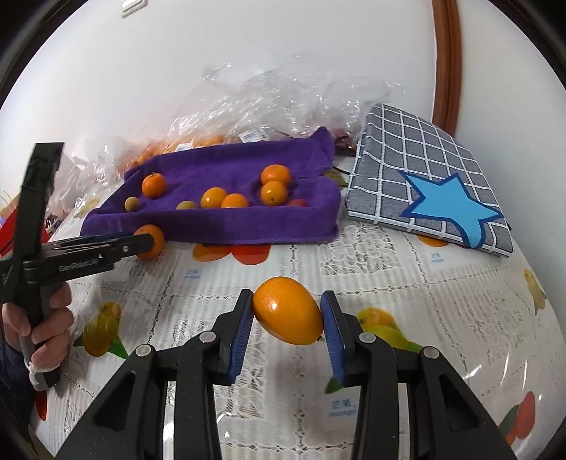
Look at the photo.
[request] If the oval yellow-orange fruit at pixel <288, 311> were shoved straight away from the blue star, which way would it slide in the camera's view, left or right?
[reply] left
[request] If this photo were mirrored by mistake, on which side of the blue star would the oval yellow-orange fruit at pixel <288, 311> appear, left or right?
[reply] right
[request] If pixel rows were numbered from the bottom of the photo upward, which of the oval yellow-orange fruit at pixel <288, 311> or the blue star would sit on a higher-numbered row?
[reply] the blue star
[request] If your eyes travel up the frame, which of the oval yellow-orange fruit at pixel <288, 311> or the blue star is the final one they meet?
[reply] the blue star
